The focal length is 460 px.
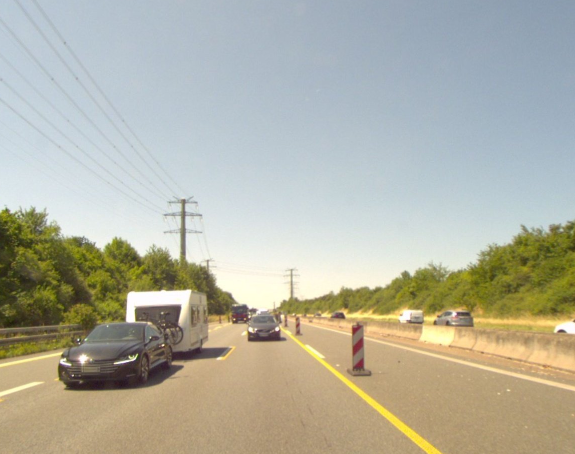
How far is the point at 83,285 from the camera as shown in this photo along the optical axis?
36.2m

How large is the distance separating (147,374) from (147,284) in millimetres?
39891

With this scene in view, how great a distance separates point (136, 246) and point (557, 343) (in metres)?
64.7

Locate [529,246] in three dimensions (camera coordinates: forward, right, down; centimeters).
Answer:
(5943, 2983, 288)

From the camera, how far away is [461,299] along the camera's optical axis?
70.9 meters

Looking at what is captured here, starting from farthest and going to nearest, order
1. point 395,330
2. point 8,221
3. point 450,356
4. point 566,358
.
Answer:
1. point 8,221
2. point 395,330
3. point 450,356
4. point 566,358

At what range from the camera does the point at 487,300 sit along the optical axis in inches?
2395

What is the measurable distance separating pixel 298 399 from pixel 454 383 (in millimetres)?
3807

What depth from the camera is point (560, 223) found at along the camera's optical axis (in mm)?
65666

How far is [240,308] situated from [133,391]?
6382 cm

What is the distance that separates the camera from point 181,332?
47.6 ft

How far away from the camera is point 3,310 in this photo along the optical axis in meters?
25.8

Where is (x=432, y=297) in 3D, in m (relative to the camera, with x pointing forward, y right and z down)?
(78.87, 24.35, 12.39)

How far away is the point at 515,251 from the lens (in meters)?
62.6

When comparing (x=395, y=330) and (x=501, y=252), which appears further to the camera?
(x=501, y=252)

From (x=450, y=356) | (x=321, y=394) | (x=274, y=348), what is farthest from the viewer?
(x=274, y=348)

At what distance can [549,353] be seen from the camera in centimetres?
1153

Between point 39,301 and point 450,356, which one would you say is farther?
point 39,301

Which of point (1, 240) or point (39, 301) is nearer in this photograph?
point (39, 301)

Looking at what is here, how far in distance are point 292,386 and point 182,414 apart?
10.5ft

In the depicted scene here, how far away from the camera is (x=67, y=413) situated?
7366 millimetres

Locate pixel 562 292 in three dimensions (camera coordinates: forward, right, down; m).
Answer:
(47.29, 27.39, 6.85)

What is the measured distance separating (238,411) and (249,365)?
6.55 metres
